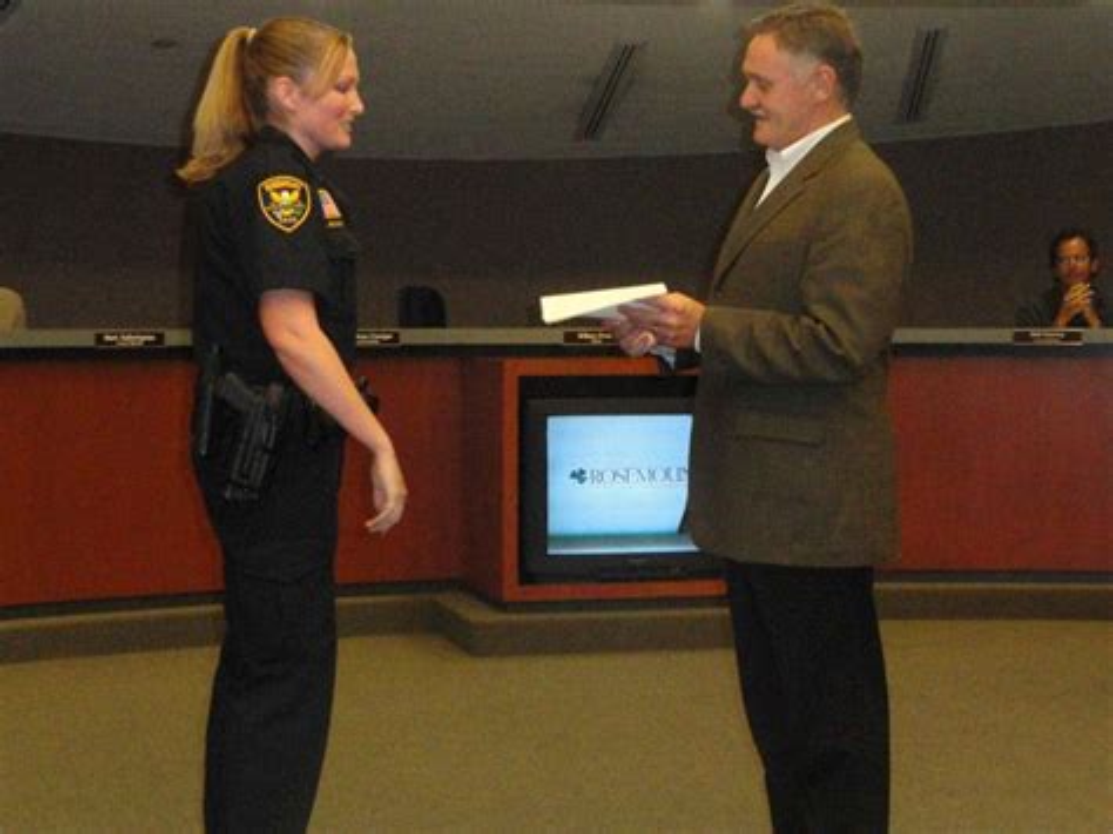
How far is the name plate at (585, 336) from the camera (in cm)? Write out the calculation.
Endpoints: (562, 336), (613, 336)
Physical size ≈ 16.7 cm
Size in pixels = 613 - 562 = 51 px
Focal length ≈ 1560 px
Distance from the camera = focal length * physical size / size in pixels = 1560 * 16.7 / 51 = 510.8 cm
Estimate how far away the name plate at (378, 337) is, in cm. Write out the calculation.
Endpoints: (356, 338), (401, 338)
Physical size ≈ 14.6 cm
Size in pixels = 401 - 356 = 45 px
Distance from the camera = focal length * physical size / size in pixels = 1560 * 14.6 / 45 = 506.1 cm
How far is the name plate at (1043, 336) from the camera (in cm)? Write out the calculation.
Endpoints: (1012, 336), (1083, 336)
Physical size ≈ 23.8 cm
Size in pixels = 1083 - 1012 = 71 px
Distance from the camera = focal length * physical size / size in pixels = 1560 * 23.8 / 71 = 522.9 cm
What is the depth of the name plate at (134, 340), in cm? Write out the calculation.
Endpoints: (93, 339), (165, 339)
Physical size ≈ 21.8 cm
Size in pixels = 165 - 93 = 72 px
Distance from the camera = focal length * physical size / size in pixels = 1560 * 21.8 / 72 = 472.3 cm
